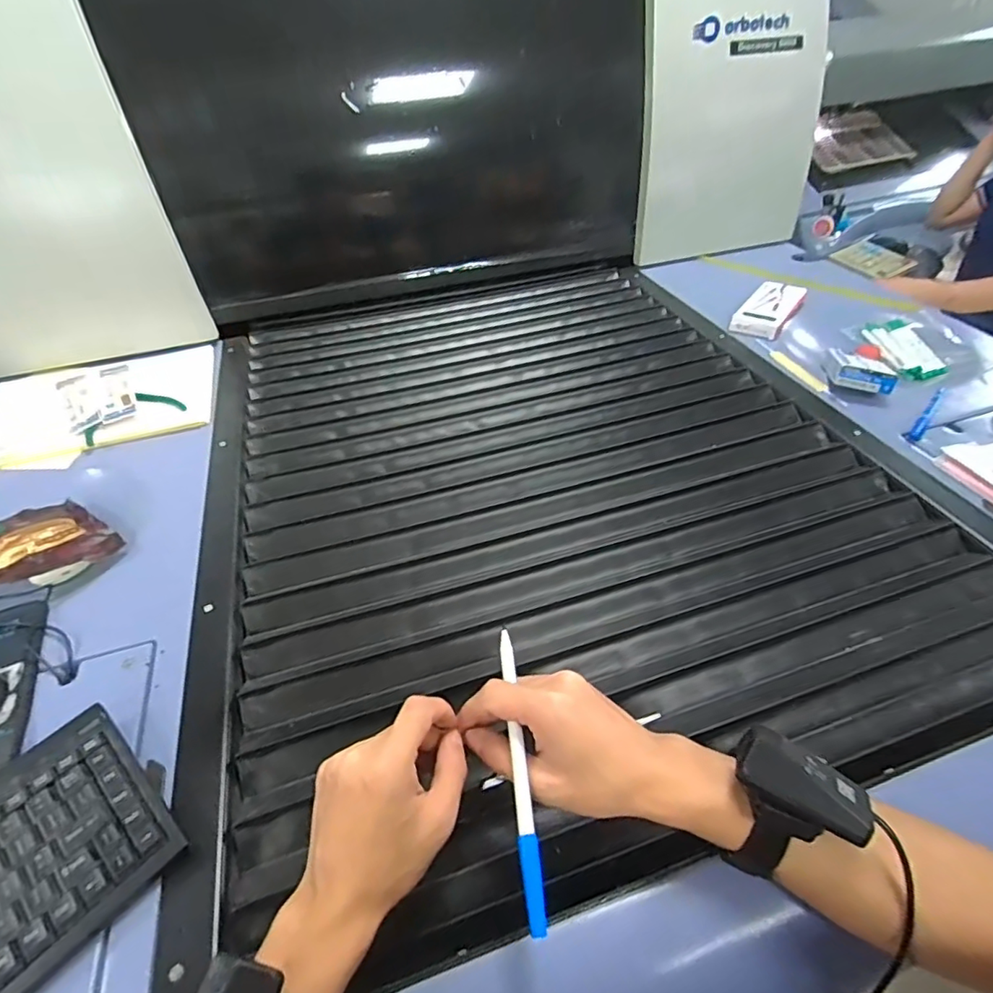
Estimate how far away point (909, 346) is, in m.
0.823
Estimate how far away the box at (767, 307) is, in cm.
90.2
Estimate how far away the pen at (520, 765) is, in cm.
33.9
